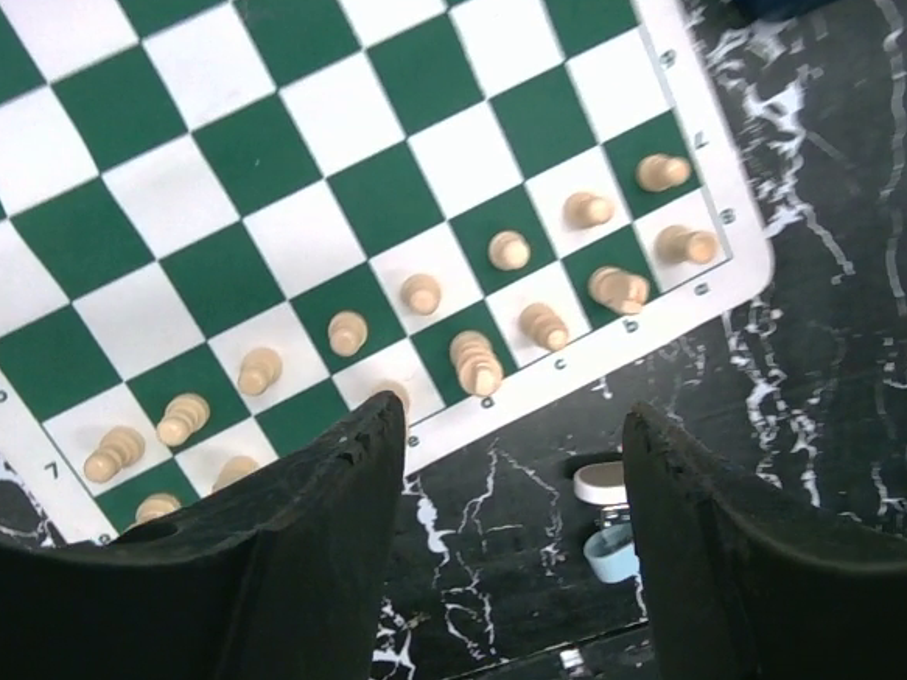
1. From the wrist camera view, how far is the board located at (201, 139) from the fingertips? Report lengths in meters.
About 0.189 m.
